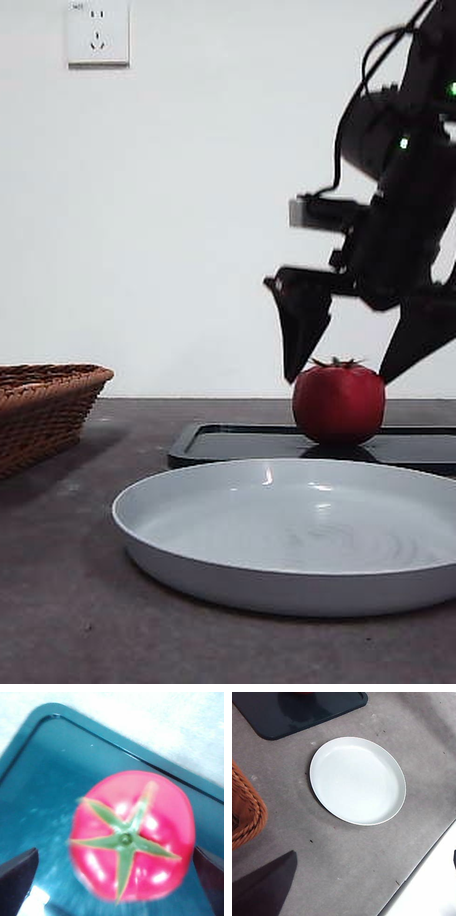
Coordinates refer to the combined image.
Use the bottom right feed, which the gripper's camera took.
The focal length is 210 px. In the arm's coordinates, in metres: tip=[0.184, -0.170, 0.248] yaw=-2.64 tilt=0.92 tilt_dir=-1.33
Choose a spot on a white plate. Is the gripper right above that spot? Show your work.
White plate: at (357, 781)
Spot straight below the gripper: (328, 897)
Offset right in the image ≈ 0.033 m
Offset up in the image ≈ 0.206 m
Image right, in the arm's axes = (cos(yaw), sin(yaw)) = (cos(-2.64), sin(-2.64)) = (-0.877, -0.481)
Image up, in the arm's axes = (-sin(yaw), cos(yaw)) = (0.481, -0.877)
Move = offset right × image right + offset up × image up = 0.033 × (-0.877, -0.481) + 0.206 × (0.481, -0.877) = (0.070, -0.197) m
New position = tip + move = (0.184, -0.170) + (0.070, -0.197) = (0.254, -0.367) m
Distance to move = √(0.070² + (-0.197)²) = 0.209 m
Lined up (within 0.02 m)? 0.209 ≥ 0.02, so no
